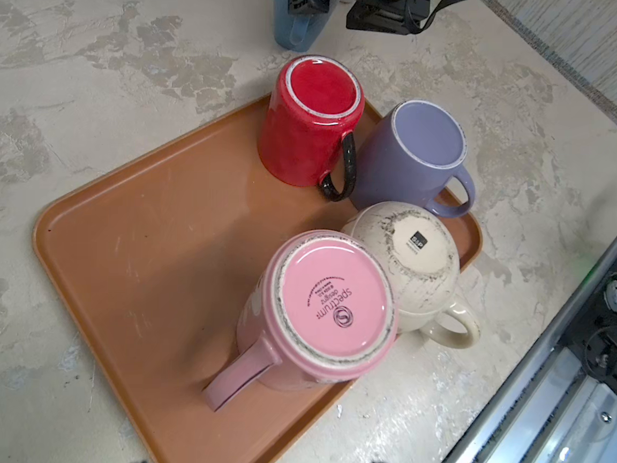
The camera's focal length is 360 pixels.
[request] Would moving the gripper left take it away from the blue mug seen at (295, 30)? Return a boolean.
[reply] true
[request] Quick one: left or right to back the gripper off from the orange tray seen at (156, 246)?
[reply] right
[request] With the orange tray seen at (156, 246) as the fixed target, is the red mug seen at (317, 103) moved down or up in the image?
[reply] down
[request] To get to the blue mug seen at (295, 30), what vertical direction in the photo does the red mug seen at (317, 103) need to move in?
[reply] up
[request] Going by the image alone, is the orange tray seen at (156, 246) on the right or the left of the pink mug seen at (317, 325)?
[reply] left
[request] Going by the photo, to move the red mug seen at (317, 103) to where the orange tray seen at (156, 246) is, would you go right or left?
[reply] left
